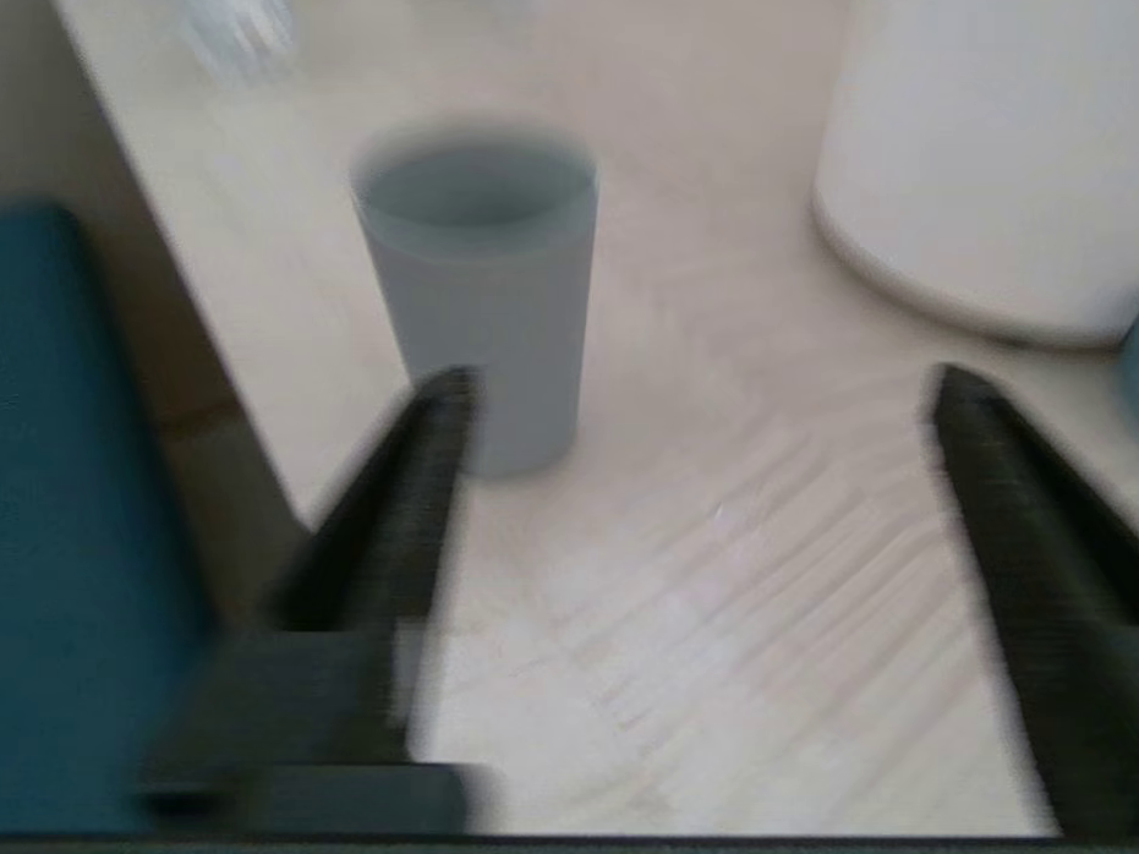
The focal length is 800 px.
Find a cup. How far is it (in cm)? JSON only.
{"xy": [478, 293], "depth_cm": 24.9}
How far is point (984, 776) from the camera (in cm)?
23.8
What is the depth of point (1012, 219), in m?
0.347
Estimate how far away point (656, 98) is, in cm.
57.8
